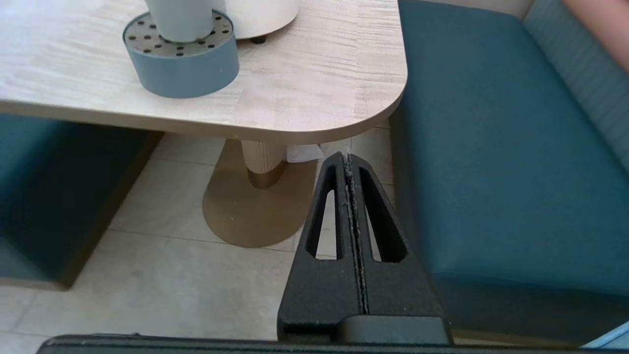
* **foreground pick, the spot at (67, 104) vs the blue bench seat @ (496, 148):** spot at (67, 104)
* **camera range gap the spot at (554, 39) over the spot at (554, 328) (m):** 0.394
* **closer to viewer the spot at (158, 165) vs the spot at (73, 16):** spot at (73, 16)
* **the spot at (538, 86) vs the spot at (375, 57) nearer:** spot at (375, 57)
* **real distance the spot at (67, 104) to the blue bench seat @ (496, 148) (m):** 0.825
